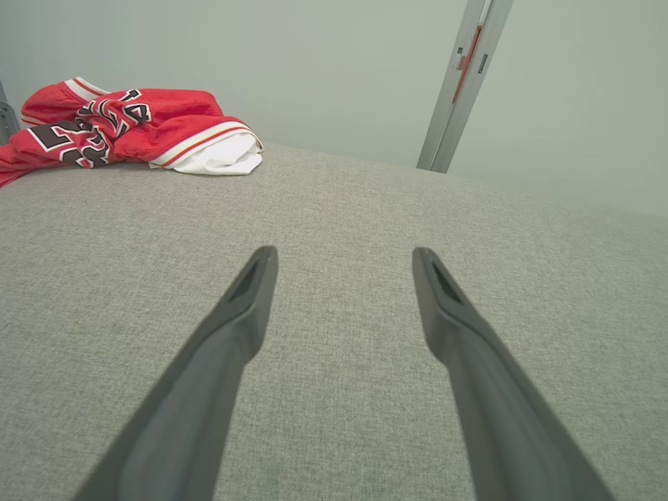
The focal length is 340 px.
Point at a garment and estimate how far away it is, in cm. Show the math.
Location: (98, 127)
Endpoints: (15, 134), (240, 121)
Span in the image = √((240 − 15)² + (134 − 121)²) = 225 px
Real span ≈ 22.6 cm
Depth = focal length × real span / span in the image = 340 × 22.6 / 225 = 34.2 cm
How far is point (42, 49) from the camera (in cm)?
68.3
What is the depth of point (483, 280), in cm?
28.4
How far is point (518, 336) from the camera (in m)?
0.244
